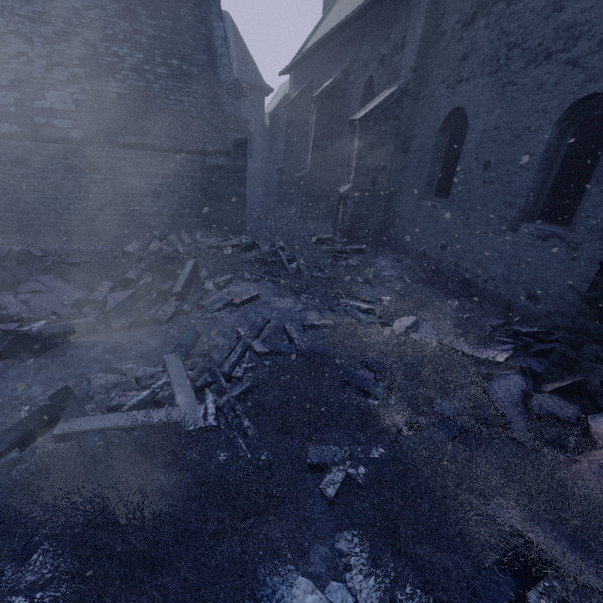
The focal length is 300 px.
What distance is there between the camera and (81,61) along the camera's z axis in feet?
30.1

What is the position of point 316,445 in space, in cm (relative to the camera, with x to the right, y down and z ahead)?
(16, 154, 324)

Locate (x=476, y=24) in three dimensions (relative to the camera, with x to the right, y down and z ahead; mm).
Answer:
(3664, -5797, 6320)

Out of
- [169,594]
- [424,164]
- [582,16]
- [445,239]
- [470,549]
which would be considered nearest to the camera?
[169,594]

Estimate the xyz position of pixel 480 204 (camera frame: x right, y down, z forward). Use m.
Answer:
(3.84, -2.07, 6.48)

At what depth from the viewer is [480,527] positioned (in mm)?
2551

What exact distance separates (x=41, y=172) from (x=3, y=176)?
0.94 m

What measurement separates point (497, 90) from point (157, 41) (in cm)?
1079

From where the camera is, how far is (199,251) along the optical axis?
26.6ft

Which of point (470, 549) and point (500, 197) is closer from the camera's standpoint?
point (470, 549)

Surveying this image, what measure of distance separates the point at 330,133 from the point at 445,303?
347 inches

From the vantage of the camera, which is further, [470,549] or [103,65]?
[103,65]

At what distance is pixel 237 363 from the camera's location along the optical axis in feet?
14.5

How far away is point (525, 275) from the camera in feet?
18.5

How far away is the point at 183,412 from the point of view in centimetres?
347

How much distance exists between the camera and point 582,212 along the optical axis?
4715 millimetres

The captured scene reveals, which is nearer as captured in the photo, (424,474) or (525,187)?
(424,474)

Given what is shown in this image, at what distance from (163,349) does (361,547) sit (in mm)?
3737

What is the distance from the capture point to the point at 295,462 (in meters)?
3.09

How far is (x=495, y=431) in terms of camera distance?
3490 mm

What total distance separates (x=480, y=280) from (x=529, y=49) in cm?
419

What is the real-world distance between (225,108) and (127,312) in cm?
755

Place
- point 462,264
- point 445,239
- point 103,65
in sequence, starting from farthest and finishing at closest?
point 103,65 > point 445,239 > point 462,264
